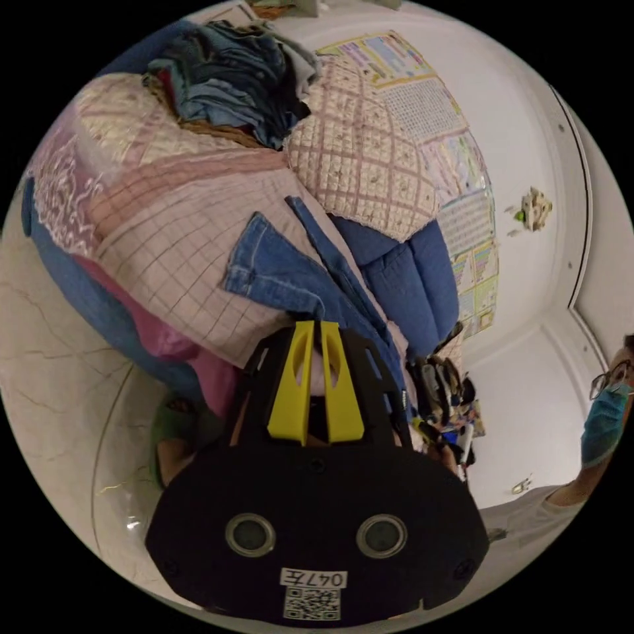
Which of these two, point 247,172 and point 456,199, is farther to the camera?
point 456,199

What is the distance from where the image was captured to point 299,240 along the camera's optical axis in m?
0.771

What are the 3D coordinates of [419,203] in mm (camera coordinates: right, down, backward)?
(975, -1202, -1471)

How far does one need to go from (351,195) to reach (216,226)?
1.359 meters

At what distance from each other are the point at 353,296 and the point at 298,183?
98.1 centimetres

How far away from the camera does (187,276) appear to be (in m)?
0.290

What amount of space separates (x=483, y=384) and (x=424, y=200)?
17.828 feet

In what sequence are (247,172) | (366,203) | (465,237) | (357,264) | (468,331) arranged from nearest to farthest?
(247,172)
(366,203)
(357,264)
(465,237)
(468,331)

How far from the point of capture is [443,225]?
2348 mm

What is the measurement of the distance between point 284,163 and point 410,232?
4.515ft

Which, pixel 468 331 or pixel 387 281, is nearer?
pixel 387 281

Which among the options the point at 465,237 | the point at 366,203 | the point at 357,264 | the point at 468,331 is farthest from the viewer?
the point at 468,331

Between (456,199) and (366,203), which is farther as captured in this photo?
(456,199)

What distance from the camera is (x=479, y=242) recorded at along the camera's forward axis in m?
2.430

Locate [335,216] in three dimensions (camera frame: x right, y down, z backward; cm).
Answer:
(12.3, -93.7, -146.3)

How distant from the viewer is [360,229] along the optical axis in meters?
1.548

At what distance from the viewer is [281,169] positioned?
985 millimetres

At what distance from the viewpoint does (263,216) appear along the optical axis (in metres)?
0.518

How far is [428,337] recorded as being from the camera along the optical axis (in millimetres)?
2659

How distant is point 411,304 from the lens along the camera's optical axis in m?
2.189

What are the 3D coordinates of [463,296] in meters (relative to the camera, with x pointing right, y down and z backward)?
(2.974, -0.583, -3.178)

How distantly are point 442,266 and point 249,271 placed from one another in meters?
2.499

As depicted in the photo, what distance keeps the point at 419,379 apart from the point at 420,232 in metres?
1.818
